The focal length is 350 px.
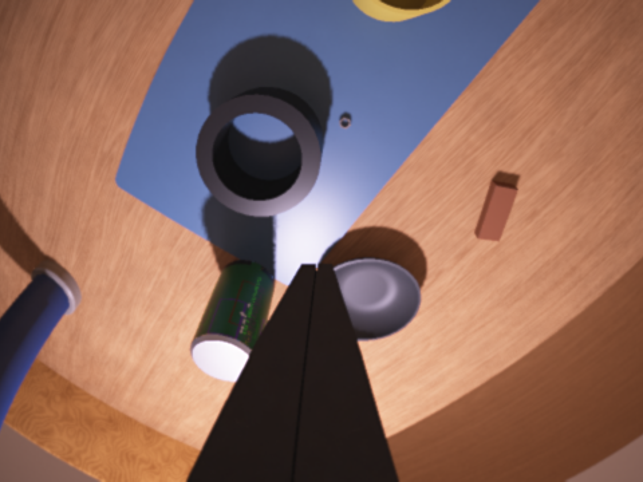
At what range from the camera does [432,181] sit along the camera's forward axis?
13.19 inches

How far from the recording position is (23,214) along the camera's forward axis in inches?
14.89

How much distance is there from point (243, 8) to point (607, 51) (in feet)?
1.18

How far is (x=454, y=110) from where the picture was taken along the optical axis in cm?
29.6

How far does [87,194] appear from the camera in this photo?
1.178 ft

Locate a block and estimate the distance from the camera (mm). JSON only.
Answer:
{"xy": [496, 210], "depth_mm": 331}

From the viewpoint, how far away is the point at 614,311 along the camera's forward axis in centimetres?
128.1

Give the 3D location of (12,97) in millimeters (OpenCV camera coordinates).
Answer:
(-379, -172, 291)

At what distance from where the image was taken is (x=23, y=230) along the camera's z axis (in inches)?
15.46

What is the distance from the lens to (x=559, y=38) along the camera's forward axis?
9.61 inches

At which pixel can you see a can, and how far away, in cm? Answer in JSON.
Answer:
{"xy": [233, 319], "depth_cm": 31.0}

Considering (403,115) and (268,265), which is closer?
(403,115)

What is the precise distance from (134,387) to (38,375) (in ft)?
0.82

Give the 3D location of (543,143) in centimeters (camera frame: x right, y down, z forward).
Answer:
(22.5, -10.0, 30.3)

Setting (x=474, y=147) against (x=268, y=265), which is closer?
(x=474, y=147)

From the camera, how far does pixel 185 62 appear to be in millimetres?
281

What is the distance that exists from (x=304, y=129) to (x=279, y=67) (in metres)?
0.07

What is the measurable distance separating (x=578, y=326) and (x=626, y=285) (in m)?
0.31

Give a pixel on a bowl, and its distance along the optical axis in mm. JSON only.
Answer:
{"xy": [378, 296], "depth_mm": 410}
